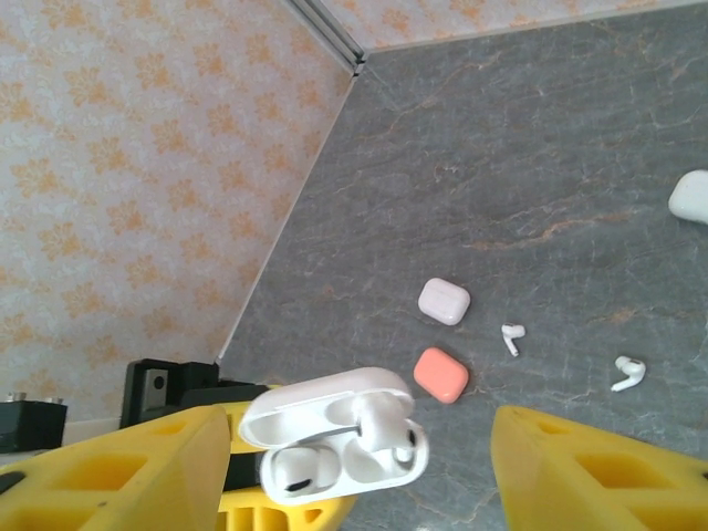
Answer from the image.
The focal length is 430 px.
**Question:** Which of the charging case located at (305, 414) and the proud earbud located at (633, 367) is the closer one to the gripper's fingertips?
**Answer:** the charging case

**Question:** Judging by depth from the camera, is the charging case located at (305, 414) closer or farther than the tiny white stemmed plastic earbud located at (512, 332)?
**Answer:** closer

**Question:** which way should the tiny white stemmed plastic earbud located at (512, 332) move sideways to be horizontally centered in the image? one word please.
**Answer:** left

